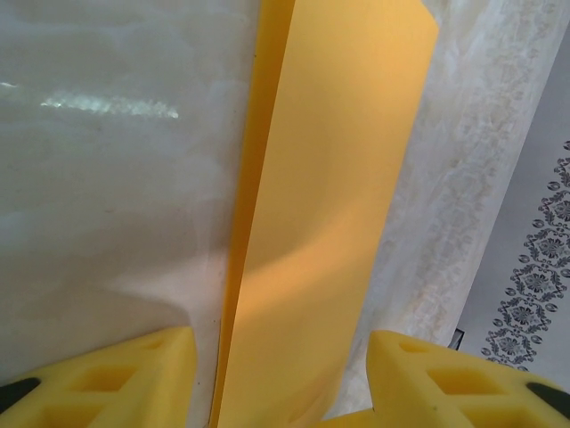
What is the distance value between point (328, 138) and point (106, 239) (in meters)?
0.073

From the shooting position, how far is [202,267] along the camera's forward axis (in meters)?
0.093

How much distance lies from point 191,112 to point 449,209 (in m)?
0.245

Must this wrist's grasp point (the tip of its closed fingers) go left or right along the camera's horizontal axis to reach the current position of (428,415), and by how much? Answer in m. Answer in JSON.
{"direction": "right", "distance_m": 0.024}

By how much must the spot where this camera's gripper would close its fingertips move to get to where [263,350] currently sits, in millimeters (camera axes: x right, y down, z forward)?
(-7, 14, 33)

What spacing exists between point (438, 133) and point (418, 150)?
0.086ft

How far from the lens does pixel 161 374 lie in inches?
2.73

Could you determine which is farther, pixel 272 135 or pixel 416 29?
pixel 416 29

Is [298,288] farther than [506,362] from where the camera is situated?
No

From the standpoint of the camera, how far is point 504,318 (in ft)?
1.941

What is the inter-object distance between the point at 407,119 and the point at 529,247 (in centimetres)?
53.5

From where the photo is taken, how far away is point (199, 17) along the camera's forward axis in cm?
7.0

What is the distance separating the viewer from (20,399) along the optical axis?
58 mm

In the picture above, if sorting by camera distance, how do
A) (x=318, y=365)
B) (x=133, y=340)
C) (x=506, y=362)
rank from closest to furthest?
(x=133, y=340), (x=318, y=365), (x=506, y=362)

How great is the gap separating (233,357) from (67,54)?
0.094 m

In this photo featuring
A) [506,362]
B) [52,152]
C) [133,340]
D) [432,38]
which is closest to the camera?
[52,152]

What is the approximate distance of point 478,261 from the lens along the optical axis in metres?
0.488

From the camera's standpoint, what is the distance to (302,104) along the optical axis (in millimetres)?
98

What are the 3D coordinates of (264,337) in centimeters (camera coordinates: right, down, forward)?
(-0.5, 4.3, 12.4)

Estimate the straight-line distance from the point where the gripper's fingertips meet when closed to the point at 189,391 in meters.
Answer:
0.026

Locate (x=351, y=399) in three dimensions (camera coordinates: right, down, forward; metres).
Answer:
(0.049, 0.125, 0.238)

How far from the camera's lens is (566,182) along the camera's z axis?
0.514 metres

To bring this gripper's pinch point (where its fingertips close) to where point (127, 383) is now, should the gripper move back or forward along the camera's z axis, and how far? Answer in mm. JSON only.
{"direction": "back", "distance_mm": 31}

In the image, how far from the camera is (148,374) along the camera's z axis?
65 mm

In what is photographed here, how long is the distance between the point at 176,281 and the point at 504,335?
0.682 m

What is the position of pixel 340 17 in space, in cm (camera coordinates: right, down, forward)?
(1.7, -5.6, 9.8)

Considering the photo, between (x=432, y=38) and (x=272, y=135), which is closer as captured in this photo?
(x=272, y=135)
